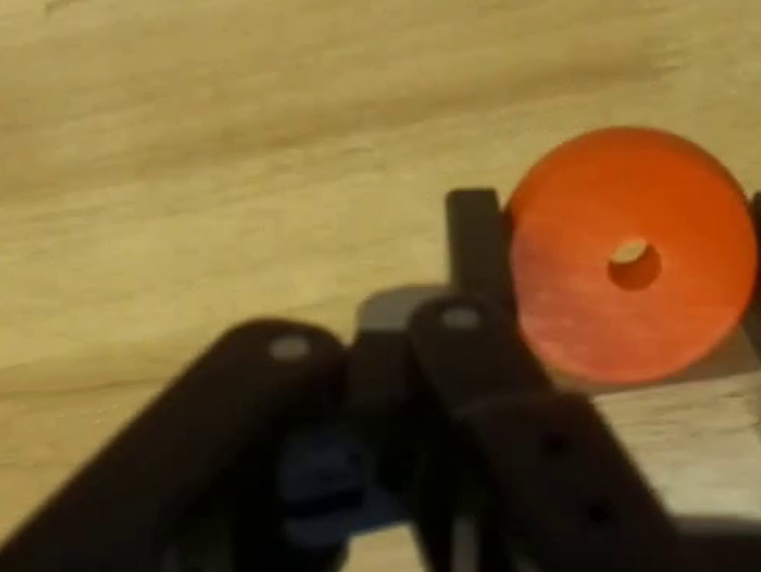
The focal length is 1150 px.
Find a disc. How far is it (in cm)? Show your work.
Location: (584, 256)
Opposite edges: (634, 127), (634, 384)
Size in pixels = 384 - 127 = 257 px
Actual size: about 3.5 cm
Distance = focal length * actual size / size in pixels = 1150 * 3.5 / 257 = 15.7 cm
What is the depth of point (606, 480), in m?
0.09
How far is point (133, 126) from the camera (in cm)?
26.0
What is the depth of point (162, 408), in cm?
10.8
